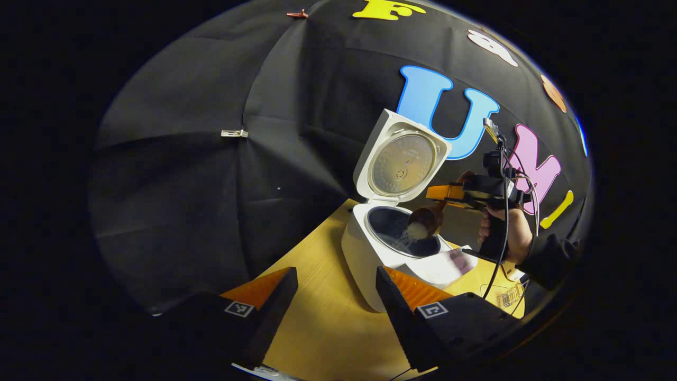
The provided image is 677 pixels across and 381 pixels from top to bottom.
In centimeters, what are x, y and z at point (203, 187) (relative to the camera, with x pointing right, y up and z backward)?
(-43.3, 2.6, -41.6)

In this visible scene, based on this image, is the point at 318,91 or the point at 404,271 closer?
the point at 404,271

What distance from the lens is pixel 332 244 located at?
18.59 inches

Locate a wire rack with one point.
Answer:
(509, 297)

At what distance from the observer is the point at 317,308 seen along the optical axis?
267 millimetres

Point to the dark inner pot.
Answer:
[389, 230]

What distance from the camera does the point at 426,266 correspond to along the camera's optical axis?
0.709ft

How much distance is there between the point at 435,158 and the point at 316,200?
52.5 cm

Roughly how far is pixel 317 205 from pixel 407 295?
701 millimetres

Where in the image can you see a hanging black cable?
[506, 211]

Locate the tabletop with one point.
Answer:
(317, 328)

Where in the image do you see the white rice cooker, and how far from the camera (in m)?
(370, 264), 0.292 m

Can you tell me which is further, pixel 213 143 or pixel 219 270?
pixel 219 270

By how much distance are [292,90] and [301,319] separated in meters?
0.750

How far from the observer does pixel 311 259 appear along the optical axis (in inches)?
15.60

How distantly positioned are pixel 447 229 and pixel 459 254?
39.8 centimetres

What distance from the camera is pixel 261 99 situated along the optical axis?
45.0cm

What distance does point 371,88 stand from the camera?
1.420ft

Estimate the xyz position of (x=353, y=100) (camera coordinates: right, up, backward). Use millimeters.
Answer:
(46, 350, -477)

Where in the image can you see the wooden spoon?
[427,218]

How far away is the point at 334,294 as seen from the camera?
1.019ft

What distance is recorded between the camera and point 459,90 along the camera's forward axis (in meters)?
0.319

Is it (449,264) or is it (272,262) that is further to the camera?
(272,262)
